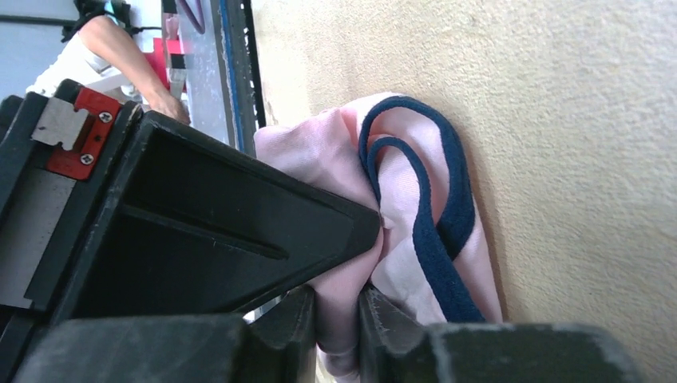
Pixel (409, 196) sits deeper in the scene than pixel (591, 43), by four centimetres.
Measured from the camera, pixel (143, 275) is ten centimetres away.
The z-distance from the camera to pixel (185, 219) is ten centimetres.
Along the camera's viewing axis, pixel (582, 81) is six centimetres out.
In this image, the depth of pixel (467, 100) is roughly nine centimetres.
The z-distance from the camera to pixel (448, 215) is nine centimetres.
